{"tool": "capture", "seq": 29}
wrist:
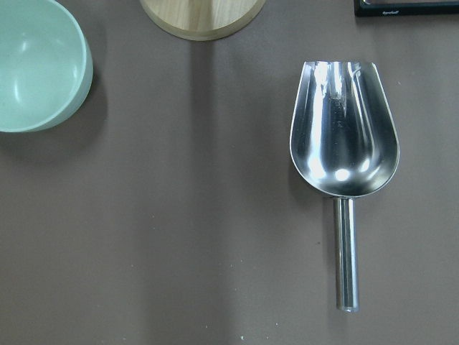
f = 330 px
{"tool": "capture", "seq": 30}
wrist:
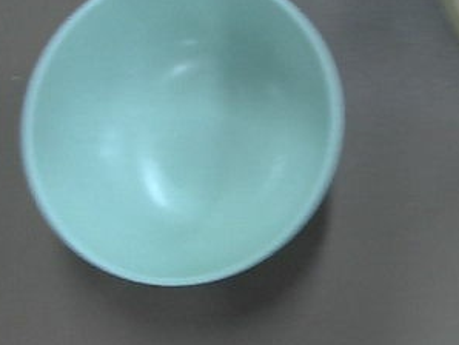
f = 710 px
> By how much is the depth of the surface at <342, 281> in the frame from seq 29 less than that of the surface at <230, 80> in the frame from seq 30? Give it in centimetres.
7.2
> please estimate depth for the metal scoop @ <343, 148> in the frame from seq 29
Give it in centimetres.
31.8
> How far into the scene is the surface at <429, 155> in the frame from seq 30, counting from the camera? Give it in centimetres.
33.4
